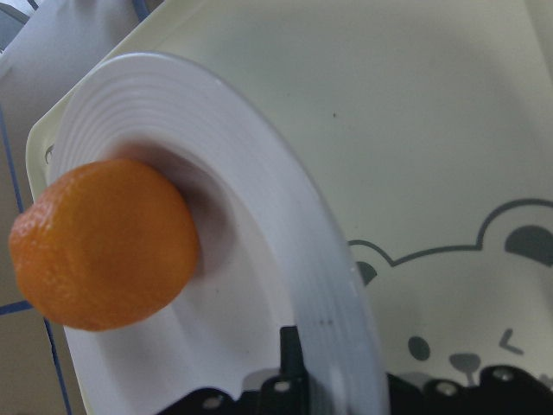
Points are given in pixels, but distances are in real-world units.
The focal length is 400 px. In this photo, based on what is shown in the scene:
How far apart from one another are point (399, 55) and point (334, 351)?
0.388 feet

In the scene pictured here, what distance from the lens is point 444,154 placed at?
156 millimetres

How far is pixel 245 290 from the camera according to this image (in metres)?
0.19

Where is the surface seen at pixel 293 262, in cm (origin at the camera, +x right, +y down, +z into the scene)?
(0.3, 1.7, 11.7)

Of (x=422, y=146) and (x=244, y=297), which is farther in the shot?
(x=244, y=297)

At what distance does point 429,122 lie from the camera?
15.8 centimetres

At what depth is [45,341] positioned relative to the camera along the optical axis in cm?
39.2

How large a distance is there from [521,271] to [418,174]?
0.169ft

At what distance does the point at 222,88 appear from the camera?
120 mm

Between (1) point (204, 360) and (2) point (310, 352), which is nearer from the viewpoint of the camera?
(2) point (310, 352)

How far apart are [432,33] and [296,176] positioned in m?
0.09

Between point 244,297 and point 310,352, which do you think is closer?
point 310,352

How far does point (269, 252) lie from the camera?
17.0cm

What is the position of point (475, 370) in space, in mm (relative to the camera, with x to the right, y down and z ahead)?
(77, 66, 157)

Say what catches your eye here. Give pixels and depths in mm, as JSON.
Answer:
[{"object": "orange", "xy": [104, 241], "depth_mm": 157}]

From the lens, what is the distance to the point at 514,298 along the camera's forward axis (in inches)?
5.78

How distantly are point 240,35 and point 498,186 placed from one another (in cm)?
14.4

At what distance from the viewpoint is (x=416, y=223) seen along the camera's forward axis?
0.543 ft
